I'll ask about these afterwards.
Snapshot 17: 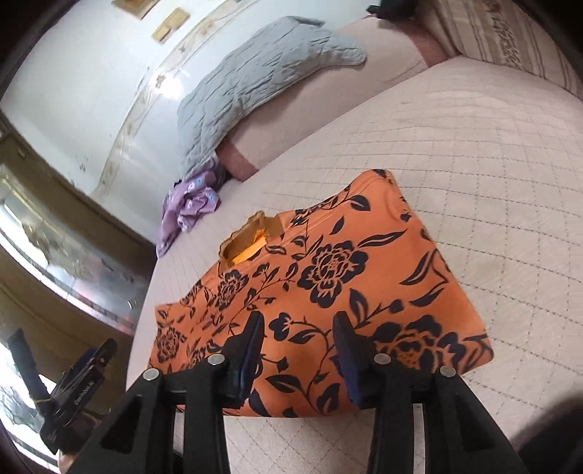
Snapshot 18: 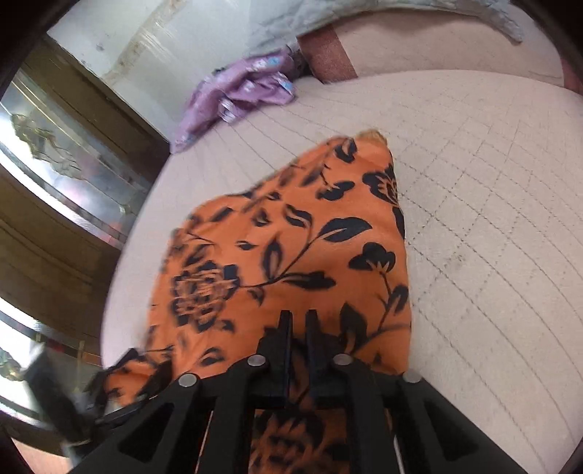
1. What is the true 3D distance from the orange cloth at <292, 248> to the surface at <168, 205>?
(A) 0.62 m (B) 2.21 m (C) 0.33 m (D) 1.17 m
(C) 0.33 m
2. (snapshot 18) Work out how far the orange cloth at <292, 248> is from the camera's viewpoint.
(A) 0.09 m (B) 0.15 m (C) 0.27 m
(B) 0.15 m
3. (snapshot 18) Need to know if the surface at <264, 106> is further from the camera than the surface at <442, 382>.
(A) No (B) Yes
(B) Yes
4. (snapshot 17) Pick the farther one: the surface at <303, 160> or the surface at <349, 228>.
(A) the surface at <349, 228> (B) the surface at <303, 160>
(B) the surface at <303, 160>
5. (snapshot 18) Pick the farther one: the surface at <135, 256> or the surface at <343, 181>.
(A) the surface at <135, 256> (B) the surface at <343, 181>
(A) the surface at <135, 256>
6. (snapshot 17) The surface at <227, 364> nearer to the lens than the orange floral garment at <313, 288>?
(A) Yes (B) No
(A) Yes
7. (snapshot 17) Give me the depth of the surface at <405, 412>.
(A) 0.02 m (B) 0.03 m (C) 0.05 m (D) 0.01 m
(C) 0.05 m
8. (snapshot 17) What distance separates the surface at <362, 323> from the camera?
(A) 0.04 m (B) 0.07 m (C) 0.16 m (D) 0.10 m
(C) 0.16 m
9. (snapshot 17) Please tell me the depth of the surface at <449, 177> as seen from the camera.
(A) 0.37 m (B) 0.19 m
(B) 0.19 m
